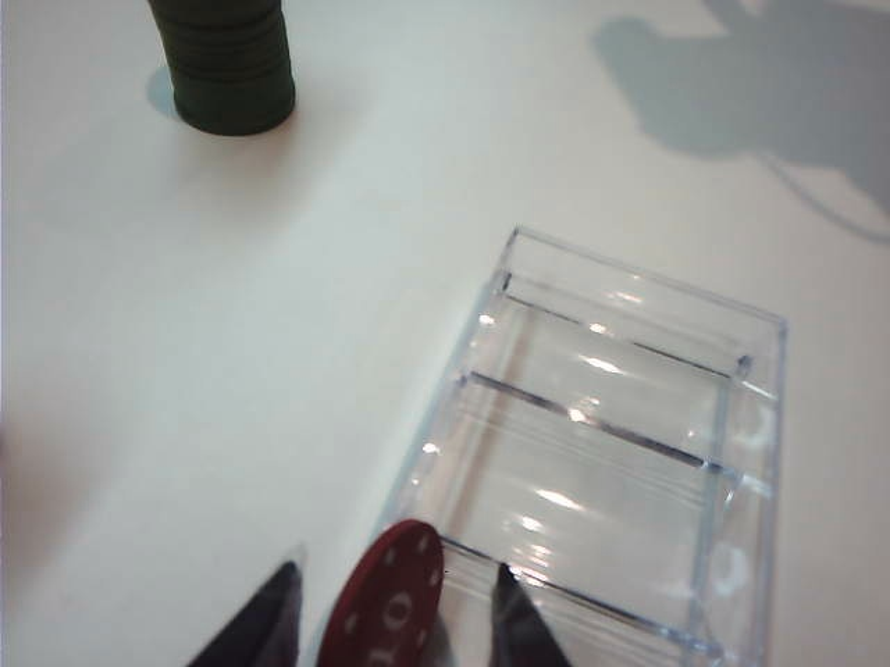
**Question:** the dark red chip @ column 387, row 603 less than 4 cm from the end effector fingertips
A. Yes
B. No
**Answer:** A.

